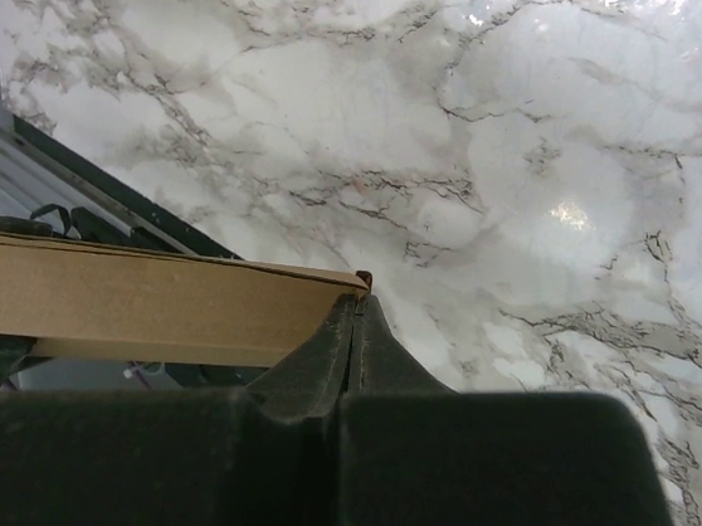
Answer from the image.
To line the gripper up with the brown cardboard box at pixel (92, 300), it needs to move 0.08 metres left.
